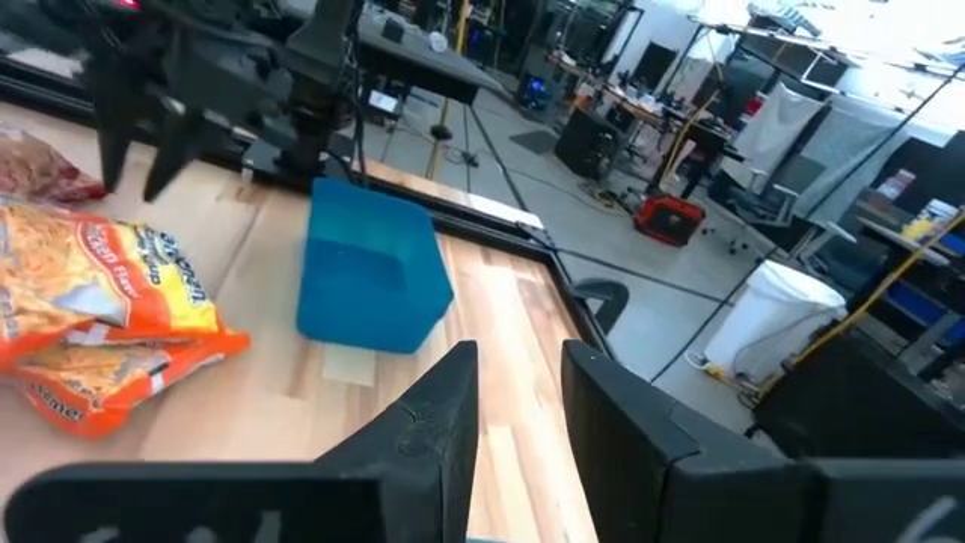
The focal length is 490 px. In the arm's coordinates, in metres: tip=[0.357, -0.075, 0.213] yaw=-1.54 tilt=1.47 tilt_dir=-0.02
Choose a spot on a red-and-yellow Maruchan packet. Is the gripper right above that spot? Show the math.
Red-and-yellow Maruchan packet: at (85, 385)
Going straight down, the gripper lands: below the image
Error right in the image ≈ -0.164 m
Error up in the image ≈ 0.120 m
Image right, in the arm's axes = (cos(yaw), sin(yaw)) = (cos(-1.54), sin(-1.54)) = (0.031, -1.000)
Image up, in the arm's axes = (-sin(yaw), cos(yaw)) = (1.000, 0.031)
Move = error right · image right + error up · image up = -0.164 · (0.031, -1.000) + 0.120 · (1.000, 0.031) = (0.115, 0.168) m
New position = tip + move = (0.357, -0.075) + (0.115, 0.168) = (0.472, 0.093) m
Distance to move = √(0.115² + 0.168²) = 0.204 m
Lined up (within 0.02 m)? 0.204 ≥ 0.02, so no
